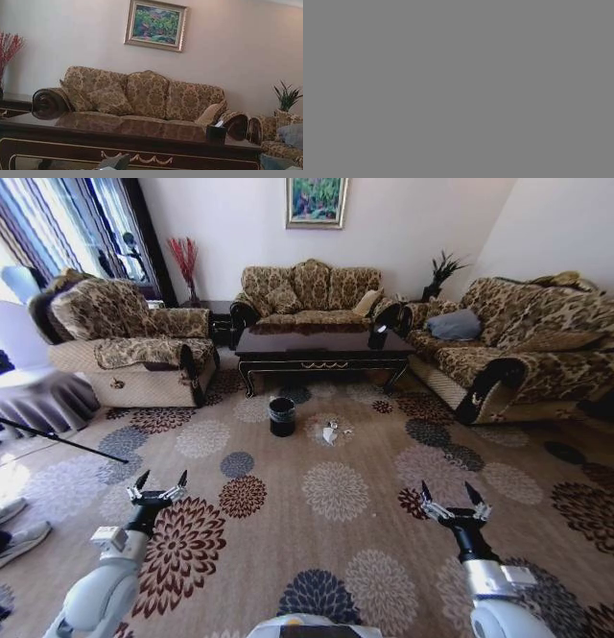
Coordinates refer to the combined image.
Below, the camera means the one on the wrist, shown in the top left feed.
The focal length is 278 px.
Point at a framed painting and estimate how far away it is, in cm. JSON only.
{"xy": [155, 24], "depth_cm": 378.7}
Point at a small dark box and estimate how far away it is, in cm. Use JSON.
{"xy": [215, 133], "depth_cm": 201.7}
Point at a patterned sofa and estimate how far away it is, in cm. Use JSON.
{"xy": [137, 98], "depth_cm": 346.8}
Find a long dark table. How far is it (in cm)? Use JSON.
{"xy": [130, 137], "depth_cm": 172.6}
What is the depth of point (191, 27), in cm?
387.3
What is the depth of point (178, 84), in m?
3.605
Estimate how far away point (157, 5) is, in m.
3.775
